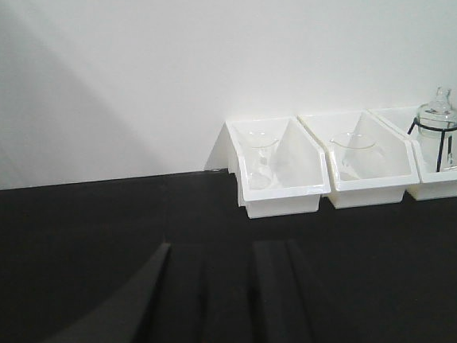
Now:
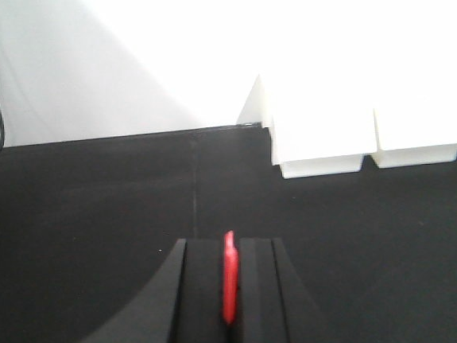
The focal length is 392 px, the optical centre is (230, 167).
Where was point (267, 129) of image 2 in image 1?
[233, 174]
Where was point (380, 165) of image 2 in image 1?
[336, 206]
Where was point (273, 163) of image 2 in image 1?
[239, 204]
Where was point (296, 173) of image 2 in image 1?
[260, 213]
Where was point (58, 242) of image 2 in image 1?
[27, 282]
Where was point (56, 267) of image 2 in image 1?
[25, 307]
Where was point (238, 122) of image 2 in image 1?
[206, 167]
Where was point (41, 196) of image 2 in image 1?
[11, 239]
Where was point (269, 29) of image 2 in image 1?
[234, 85]
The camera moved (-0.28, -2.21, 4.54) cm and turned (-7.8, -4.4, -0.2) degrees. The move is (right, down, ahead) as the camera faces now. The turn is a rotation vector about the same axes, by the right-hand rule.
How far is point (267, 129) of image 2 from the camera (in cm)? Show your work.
Match in image 1: (233, 174)
Lens distortion: small
With the camera's turn undone = (233, 174) rotated by (7.8, 4.4, 0.2) degrees = (263, 120)
Shift in y = 120 − 129 = -9 px, too small to triangulate
Depth ≈ 80.1 cm
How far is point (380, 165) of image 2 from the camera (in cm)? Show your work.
Match in image 1: (336, 206)
Lens distortion: small
With the camera's turn undone = (336, 206) rotated by (7.8, 4.4, 0.2) degrees = (369, 153)
Shift in y = 153 − 165 = -12 px
Pixels from centre = 153 − 167 = -14 px
Depth = (focal length × move down − pixels from centre × move ahead) / shift = (392 × (-2.21) − (-14) × 4.54) / (-12) = (-866.32 − (-63.56)) / (-12) = -802.76 / (-12) = 66.9 cm
